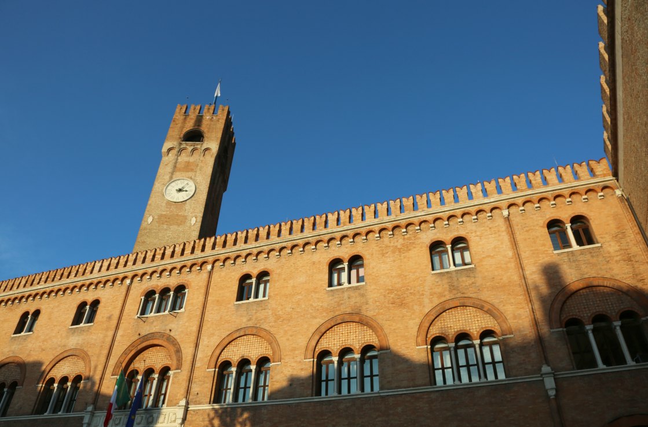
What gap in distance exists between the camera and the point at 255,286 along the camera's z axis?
16.5 meters

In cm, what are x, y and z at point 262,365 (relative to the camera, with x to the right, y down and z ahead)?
(-191, 473, 1488)

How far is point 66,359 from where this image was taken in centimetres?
1755

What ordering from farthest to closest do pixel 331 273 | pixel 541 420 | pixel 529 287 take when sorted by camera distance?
pixel 331 273
pixel 529 287
pixel 541 420

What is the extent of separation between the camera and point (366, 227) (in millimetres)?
16016

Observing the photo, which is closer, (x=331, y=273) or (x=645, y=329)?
(x=645, y=329)

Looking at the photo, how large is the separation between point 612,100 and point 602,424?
796 cm

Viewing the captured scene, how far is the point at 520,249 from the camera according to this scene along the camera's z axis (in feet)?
45.2

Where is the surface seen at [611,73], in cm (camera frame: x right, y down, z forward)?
(717, -351, 1195)

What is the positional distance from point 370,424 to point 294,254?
628 centimetres

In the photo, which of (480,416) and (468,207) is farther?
(468,207)

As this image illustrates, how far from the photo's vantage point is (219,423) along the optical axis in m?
14.0

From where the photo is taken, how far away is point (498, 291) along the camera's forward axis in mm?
13258

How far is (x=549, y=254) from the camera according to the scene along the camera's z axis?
44.0 feet

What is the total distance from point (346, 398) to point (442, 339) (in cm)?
311

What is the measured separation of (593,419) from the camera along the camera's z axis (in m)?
10.7

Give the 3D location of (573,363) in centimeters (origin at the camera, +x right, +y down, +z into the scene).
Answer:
(603, 364, 1159)

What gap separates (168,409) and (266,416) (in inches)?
132

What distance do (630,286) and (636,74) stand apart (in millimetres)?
5272

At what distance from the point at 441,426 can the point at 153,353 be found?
9881 mm

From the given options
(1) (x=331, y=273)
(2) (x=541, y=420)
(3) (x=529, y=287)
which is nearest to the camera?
(2) (x=541, y=420)

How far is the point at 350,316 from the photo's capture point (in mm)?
14359

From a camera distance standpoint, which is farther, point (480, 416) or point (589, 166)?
point (589, 166)
